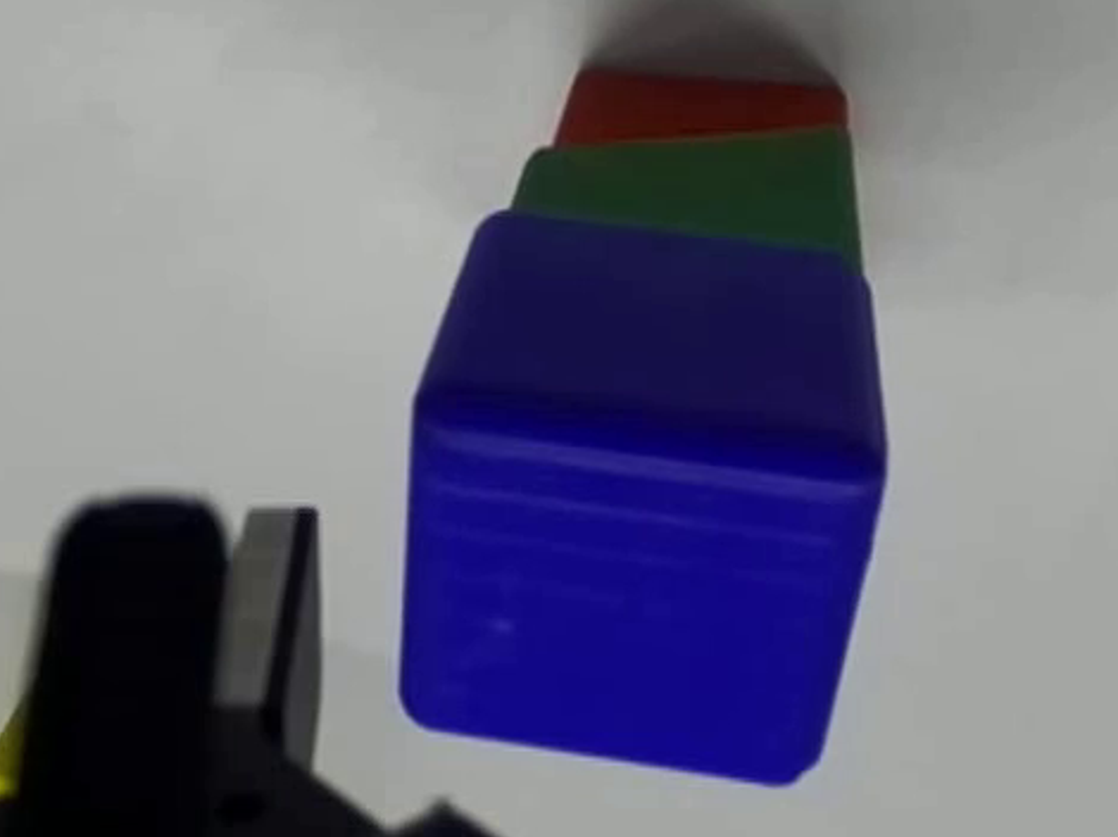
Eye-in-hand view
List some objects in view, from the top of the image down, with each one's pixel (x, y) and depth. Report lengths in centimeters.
1. green cube: [795, 189], 23.3 cm
2. blue cube: [648, 467], 17.0 cm

